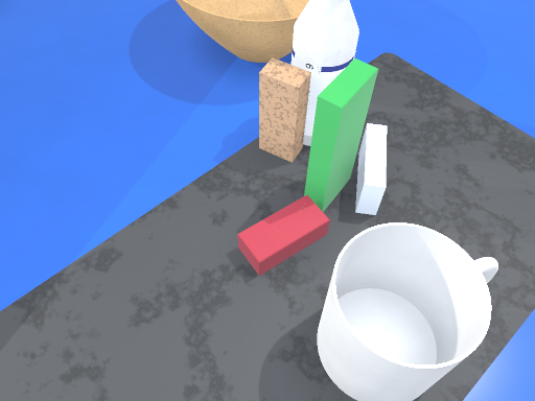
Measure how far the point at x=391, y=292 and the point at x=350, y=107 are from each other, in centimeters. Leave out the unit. 16.4
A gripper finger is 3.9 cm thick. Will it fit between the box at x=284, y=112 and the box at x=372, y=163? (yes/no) Yes
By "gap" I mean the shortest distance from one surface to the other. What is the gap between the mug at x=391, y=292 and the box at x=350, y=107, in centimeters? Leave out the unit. 8.0
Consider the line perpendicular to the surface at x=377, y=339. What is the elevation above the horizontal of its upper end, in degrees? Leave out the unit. 90
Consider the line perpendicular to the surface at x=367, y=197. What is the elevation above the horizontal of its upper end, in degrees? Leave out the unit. 0
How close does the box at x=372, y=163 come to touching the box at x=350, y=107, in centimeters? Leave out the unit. 0.7
